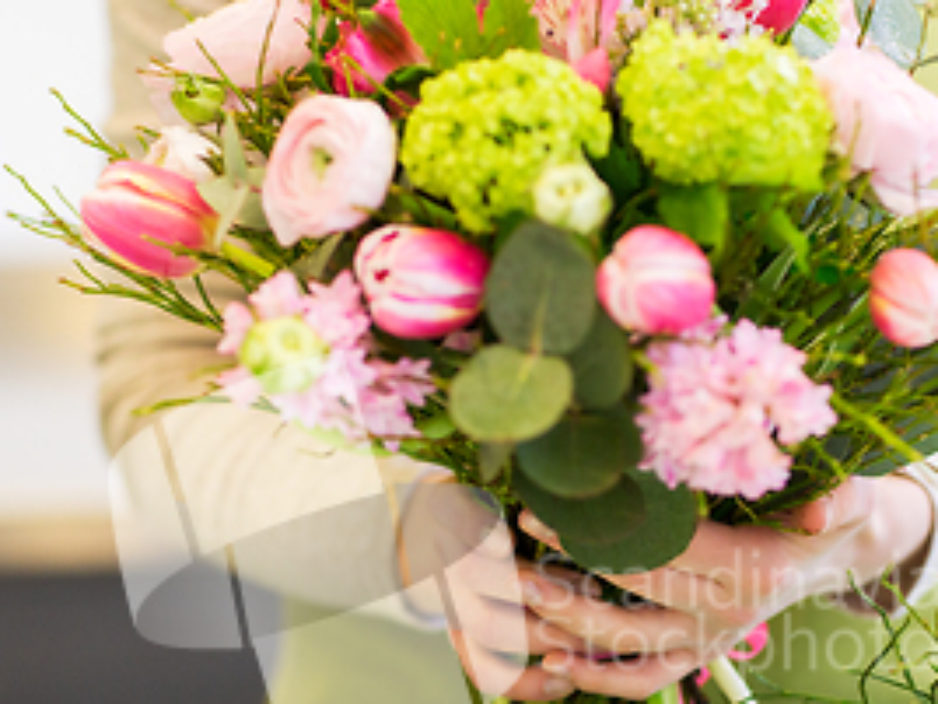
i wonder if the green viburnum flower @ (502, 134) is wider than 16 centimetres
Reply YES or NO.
NO

